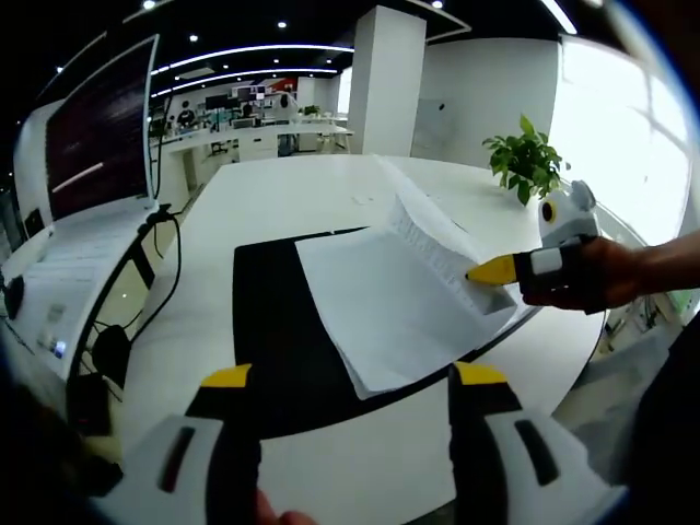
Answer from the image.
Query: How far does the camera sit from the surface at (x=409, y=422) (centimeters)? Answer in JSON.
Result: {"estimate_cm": 18.0}
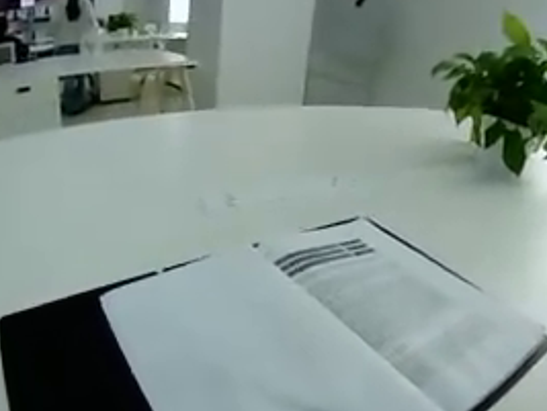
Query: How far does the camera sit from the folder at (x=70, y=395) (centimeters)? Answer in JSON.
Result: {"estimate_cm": 29.2}
